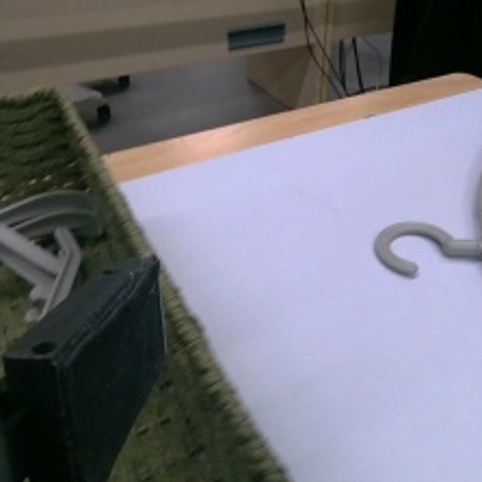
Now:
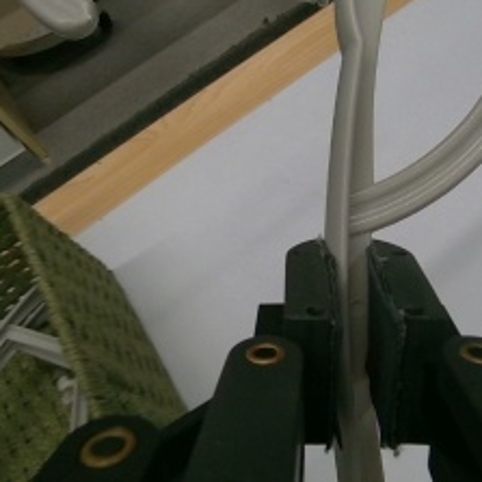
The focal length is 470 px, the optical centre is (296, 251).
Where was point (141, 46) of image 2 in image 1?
[132, 140]
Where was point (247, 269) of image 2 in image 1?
[254, 248]
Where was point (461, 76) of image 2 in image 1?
[459, 156]
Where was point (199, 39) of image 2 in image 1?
hidden
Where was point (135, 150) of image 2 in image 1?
[149, 152]
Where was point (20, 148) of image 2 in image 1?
out of view
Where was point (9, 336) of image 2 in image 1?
out of view
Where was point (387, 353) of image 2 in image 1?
on the gripper
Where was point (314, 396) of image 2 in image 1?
on the gripper
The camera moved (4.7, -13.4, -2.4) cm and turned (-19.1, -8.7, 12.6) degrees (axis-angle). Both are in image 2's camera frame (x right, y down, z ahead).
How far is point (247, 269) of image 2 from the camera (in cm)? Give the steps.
Same point in image 1: (254, 248)
Lens distortion: small
With the camera's turn undone = (254, 248) rotated by (19.1, 8.7, -12.6) degrees = (308, 88)
Shift in y = 88 - 269 = -181 px
Pixels from centre = 88 - 251 = -163 px
Depth = (focal length * move down - pixels from centre * move ahead) / shift = (470 * (-13.4) - (-163) * (-2.4)) / (-181) = (-6298 - 391.2) / (-181) = -6689.2 / (-181) = 37.0 cm
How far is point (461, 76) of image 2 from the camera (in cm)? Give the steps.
Same point in image 1: (459, 156)
Lens distortion: small
With the camera's turn undone = (459, 156) rotated by (19.1, 8.7, -12.6) degrees = (527, -93)
Shift in y = -93 - 76 = -169 px
Pixels from centre = -93 - 251 = -344 px
Depth = (focal length * move down - pixels from centre * move ahead) / shift = (470 * (-13.4) - (-344) * (-2.4)) / (-169) = (-6298 - 825.6) / (-169) = -7123.6 / (-169) = 42.2 cm
